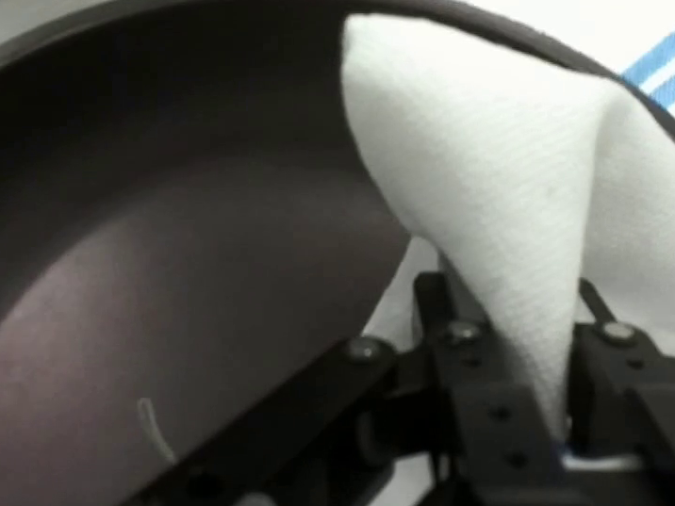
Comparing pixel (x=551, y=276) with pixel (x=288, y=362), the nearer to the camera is pixel (x=551, y=276).
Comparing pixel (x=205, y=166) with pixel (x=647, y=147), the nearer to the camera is pixel (x=647, y=147).
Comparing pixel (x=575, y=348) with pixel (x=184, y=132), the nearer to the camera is pixel (x=575, y=348).
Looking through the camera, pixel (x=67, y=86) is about nineteen centimetres away.
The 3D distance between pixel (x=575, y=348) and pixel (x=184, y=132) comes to fourteen centimetres.
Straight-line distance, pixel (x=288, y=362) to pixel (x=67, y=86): ten centimetres.
